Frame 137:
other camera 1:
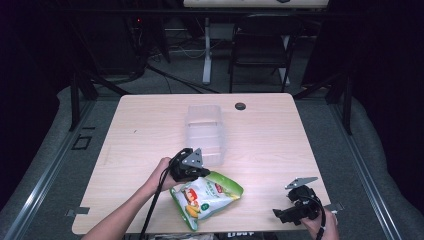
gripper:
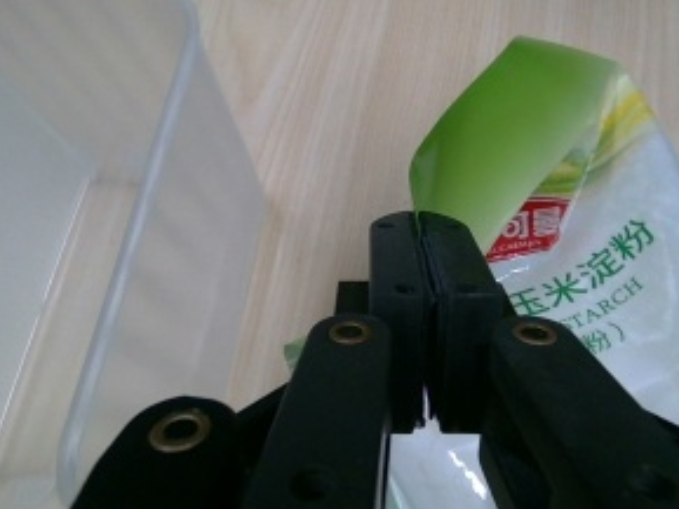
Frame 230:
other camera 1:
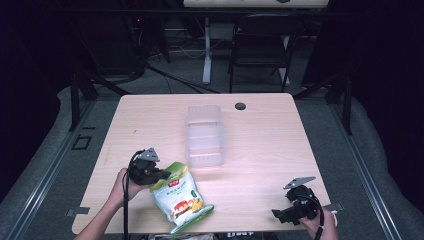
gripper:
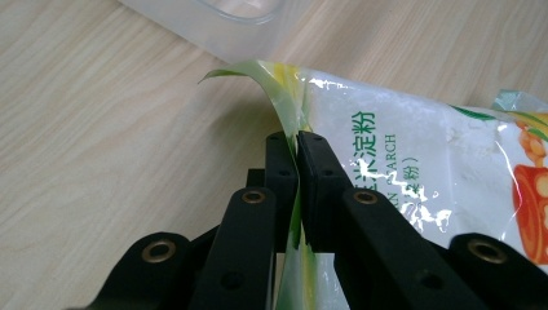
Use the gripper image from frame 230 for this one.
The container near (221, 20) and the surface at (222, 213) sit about 10.1 cm from each other.
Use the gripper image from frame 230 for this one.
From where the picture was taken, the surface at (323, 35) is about 20.7 cm away.
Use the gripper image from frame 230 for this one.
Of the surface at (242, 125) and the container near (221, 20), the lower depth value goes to the container near (221, 20).
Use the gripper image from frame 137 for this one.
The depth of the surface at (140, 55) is 16.2 cm.
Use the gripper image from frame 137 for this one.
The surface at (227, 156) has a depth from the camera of 15.7 cm.
